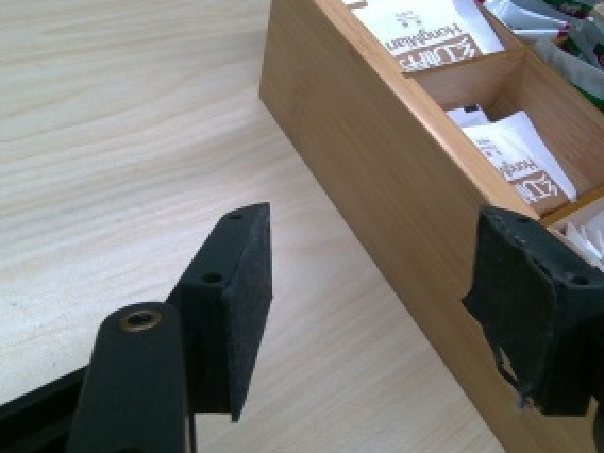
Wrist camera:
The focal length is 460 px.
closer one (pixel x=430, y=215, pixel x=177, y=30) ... pixel x=430, y=215
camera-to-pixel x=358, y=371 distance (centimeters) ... 18
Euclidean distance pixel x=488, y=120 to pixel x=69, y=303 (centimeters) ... 18
